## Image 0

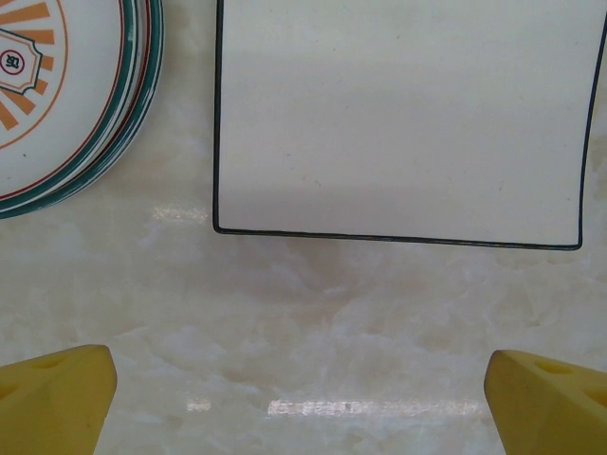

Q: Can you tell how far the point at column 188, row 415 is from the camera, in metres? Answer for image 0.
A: 0.244 meters
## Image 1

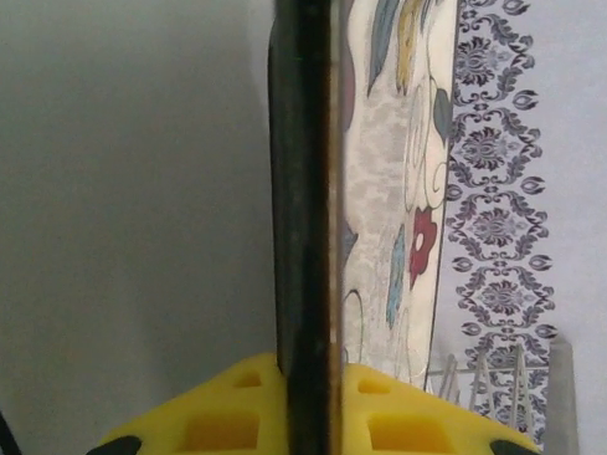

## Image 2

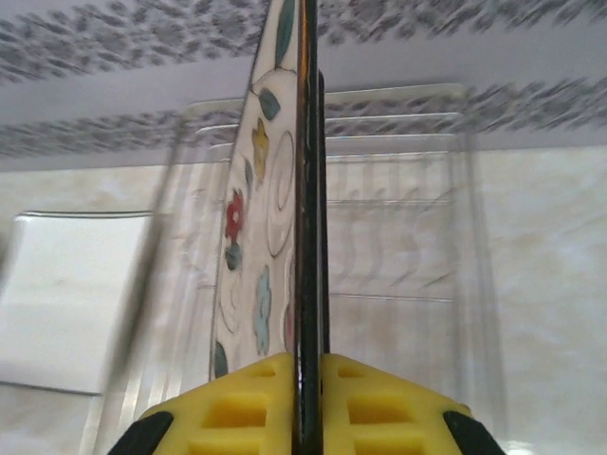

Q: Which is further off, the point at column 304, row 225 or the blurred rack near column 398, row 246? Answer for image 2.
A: the blurred rack near column 398, row 246
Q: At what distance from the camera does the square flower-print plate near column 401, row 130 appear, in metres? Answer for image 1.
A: 0.135 meters
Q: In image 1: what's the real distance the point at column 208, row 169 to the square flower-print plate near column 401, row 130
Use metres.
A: 0.083 meters
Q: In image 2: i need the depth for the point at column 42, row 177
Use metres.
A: 0.585 meters
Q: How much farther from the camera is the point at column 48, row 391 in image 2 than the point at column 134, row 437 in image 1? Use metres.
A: 0.381 meters
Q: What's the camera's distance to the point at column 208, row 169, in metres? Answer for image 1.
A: 0.187 meters
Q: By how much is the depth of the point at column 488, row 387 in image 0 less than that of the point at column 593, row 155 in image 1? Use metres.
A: 0.211 meters
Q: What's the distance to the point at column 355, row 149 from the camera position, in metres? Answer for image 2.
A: 0.456 meters
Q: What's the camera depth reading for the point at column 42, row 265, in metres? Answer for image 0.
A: 0.223 meters
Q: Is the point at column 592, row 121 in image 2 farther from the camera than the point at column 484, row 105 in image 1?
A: yes
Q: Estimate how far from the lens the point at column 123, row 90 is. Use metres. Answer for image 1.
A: 0.153 meters
